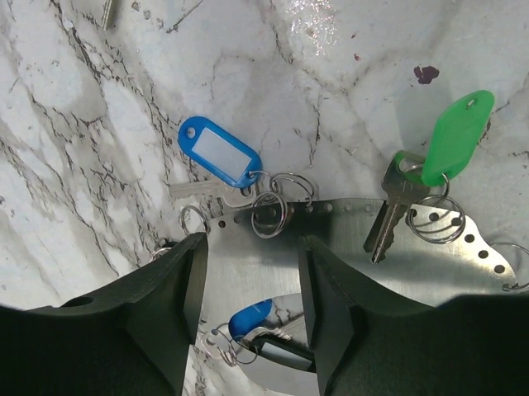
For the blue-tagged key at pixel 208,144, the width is 2 centimeters.
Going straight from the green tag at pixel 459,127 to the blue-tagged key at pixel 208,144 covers 11 centimeters.
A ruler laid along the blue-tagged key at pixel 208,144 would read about 5 centimeters.
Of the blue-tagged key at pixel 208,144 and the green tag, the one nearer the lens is the green tag.
